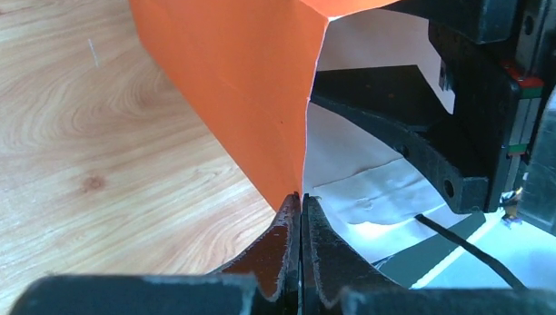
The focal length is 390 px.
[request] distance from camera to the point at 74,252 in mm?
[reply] 316 millimeters.
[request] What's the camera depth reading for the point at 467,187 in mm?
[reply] 150 millimeters.
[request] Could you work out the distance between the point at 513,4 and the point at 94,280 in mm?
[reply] 135 millimeters.
